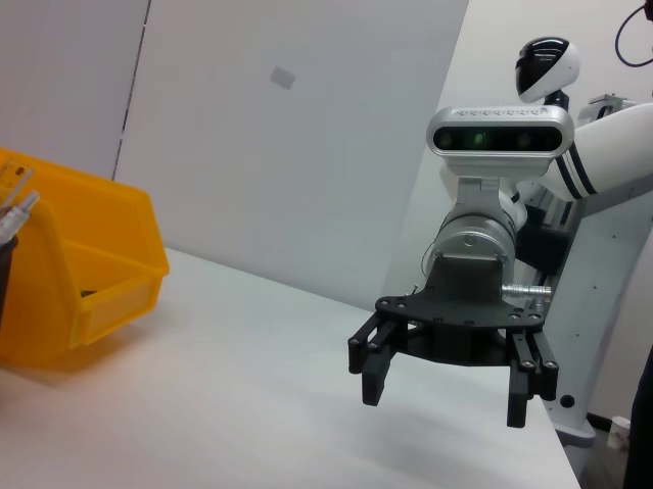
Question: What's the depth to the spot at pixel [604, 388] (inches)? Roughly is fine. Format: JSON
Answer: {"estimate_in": 101}

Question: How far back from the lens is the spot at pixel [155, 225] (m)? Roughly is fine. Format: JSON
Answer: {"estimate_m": 0.53}

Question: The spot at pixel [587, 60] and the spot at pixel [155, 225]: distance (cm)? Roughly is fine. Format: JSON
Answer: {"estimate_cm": 234}

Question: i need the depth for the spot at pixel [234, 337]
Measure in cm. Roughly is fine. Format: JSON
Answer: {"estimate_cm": 59}

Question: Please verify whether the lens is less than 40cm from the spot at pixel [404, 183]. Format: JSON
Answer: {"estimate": false}

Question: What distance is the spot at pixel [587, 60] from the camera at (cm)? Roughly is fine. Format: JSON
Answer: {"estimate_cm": 245}

